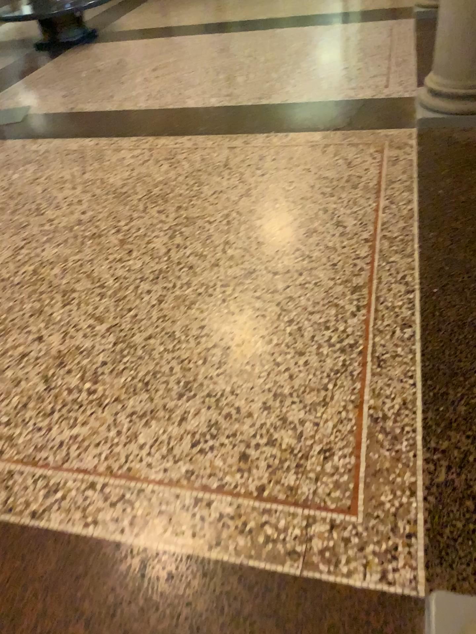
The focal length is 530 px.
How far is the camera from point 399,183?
2.76 m

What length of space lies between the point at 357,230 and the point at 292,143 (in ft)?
3.60

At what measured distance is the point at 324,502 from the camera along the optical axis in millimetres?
1451

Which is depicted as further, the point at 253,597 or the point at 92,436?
the point at 92,436

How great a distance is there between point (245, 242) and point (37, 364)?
1.08 m

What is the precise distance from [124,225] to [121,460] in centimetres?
148

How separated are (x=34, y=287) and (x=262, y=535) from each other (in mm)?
1609

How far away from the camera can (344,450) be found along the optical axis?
1.57 m

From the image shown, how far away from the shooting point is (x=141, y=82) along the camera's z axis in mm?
4809

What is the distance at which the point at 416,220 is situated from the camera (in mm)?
2471

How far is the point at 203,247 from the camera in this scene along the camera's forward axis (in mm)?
2510

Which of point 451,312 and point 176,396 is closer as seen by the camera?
point 176,396

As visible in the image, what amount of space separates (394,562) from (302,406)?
1.80ft

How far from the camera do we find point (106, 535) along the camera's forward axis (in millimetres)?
1455

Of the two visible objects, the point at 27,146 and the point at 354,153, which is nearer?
the point at 354,153

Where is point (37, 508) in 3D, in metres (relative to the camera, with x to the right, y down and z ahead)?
(-0.59, 0.58, 1.55)

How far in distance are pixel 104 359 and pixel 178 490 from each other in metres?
0.67

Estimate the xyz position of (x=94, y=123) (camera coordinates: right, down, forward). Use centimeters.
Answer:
(-110, -144, 405)

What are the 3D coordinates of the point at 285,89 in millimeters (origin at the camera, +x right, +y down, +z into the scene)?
(380, -1743, 4137)

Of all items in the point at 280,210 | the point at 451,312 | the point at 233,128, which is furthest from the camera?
the point at 233,128

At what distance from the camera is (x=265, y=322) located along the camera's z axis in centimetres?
205

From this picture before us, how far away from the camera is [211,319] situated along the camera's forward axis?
2102mm

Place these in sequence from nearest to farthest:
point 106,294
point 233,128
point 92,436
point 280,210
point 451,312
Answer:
1. point 92,436
2. point 451,312
3. point 106,294
4. point 280,210
5. point 233,128
